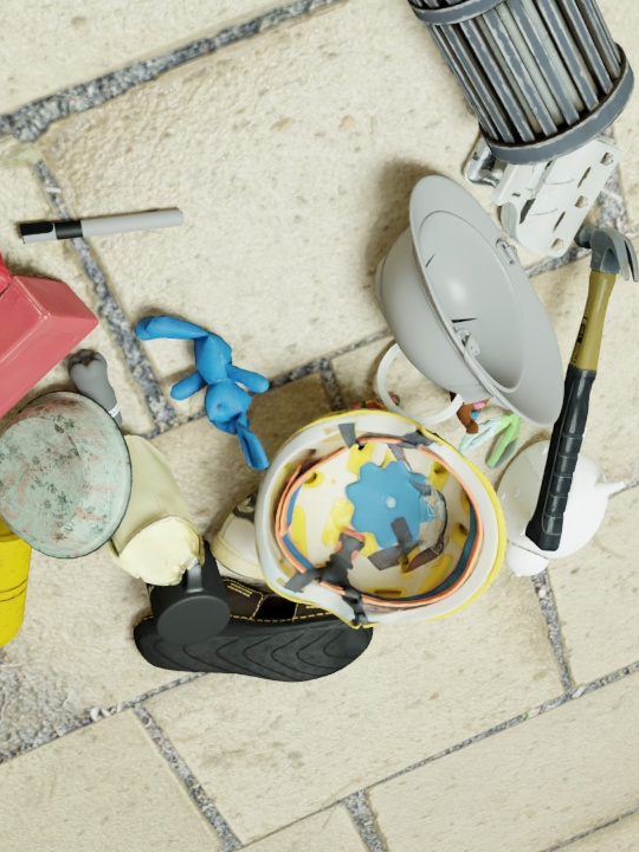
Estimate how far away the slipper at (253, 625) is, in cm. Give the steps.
Edge pixels: (139, 619), (370, 642)
Actual size across the view ≈ 26.1 cm
Apparent size = √((370 - 139)² + (642 - 619)²) = 232 px
Focal length ≈ 1090 px
Distance = focal length × actual size / apparent size = 1090 × 26.1 / 232 = 122.6 cm
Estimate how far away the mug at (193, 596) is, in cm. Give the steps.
Edge pixels: (205, 543), (170, 641)
Actual size across the view ≈ 10.9 cm
Apparent size = √((205 - 170)² + (641 - 543)²) = 104 px
Distance = focal length × actual size / apparent size = 1090 × 10.9 / 104 = 114.2 cm
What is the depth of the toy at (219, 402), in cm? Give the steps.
Edge pixels: (135, 333), (261, 444)
Actual size across the view ≈ 16.1 cm
Apparent size = √((261 - 135)² + (444 - 333)²) = 168 px
Distance = focal length × actual size / apparent size = 1090 × 16.1 / 168 = 104.5 cm
